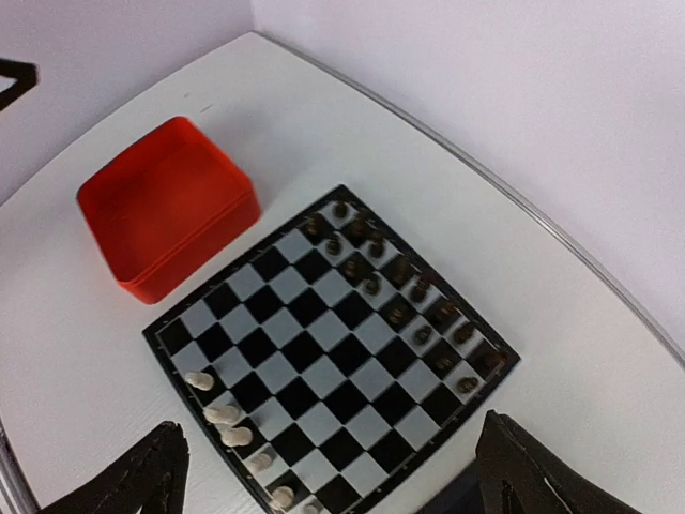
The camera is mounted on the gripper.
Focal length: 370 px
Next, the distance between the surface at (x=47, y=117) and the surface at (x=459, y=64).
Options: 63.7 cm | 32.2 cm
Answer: 63.7 cm
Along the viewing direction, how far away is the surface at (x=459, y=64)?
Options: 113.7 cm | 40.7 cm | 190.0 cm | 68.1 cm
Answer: 40.7 cm
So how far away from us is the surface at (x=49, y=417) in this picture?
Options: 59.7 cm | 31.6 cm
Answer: 31.6 cm
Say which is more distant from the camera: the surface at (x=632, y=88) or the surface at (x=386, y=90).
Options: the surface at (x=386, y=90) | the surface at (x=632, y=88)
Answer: the surface at (x=386, y=90)
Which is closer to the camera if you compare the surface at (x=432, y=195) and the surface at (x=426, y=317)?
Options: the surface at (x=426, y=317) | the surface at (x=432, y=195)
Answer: the surface at (x=426, y=317)
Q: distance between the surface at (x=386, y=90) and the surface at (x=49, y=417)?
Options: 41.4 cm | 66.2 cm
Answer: 66.2 cm
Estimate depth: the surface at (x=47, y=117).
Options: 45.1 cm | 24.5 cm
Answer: 45.1 cm
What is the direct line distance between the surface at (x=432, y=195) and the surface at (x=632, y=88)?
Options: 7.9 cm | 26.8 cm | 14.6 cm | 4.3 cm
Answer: 26.8 cm
